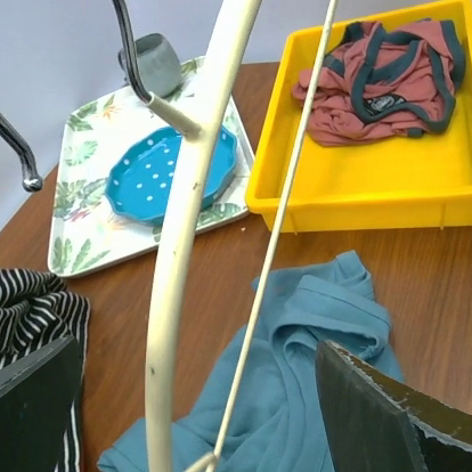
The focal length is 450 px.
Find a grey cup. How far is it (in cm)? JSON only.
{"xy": [159, 63], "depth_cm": 73.7}
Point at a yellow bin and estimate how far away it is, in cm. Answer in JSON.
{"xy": [432, 179], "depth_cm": 49.6}
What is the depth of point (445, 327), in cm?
39.3
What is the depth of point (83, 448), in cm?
43.4
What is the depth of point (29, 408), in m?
0.109
